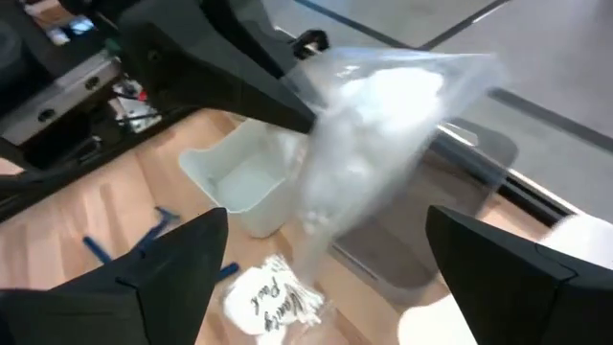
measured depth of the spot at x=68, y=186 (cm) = 52
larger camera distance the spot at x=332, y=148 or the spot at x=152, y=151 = spot at x=152, y=151
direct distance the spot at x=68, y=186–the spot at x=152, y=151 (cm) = 15
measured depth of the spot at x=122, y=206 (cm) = 47
